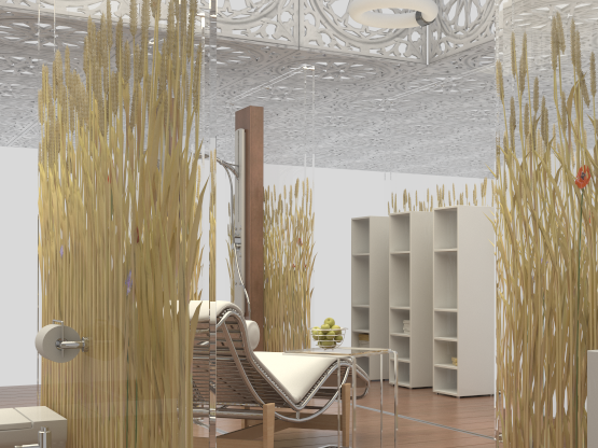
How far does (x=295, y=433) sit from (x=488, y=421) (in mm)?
1271

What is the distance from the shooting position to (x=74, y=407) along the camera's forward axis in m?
3.18

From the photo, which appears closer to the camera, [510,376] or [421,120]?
[510,376]

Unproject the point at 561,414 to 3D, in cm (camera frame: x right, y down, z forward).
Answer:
(80, 58, 283)

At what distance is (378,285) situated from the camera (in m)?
8.48

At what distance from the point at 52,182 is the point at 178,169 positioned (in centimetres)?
150

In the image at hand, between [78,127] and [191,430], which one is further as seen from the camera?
[78,127]

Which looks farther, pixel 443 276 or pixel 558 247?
pixel 443 276

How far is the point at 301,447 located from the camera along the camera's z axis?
5.10 metres

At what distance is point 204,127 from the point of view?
7.47 feet

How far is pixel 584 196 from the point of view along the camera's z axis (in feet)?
9.11

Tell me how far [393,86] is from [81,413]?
6.76 metres

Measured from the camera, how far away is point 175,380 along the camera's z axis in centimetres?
221

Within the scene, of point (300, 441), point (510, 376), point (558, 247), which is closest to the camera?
point (558, 247)

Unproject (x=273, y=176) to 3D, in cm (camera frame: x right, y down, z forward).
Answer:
(-21, -40, 820)

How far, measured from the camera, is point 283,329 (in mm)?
7913

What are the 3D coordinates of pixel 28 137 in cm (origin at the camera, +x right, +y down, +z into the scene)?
(-354, -113, 1314)

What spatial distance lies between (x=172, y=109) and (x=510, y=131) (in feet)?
4.30

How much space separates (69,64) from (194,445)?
1575mm

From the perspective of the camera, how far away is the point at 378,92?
963 cm

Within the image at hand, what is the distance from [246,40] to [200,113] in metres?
5.61

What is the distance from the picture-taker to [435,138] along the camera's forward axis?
8.19m

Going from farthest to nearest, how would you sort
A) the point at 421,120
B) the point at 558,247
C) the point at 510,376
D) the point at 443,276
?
the point at 421,120, the point at 443,276, the point at 510,376, the point at 558,247
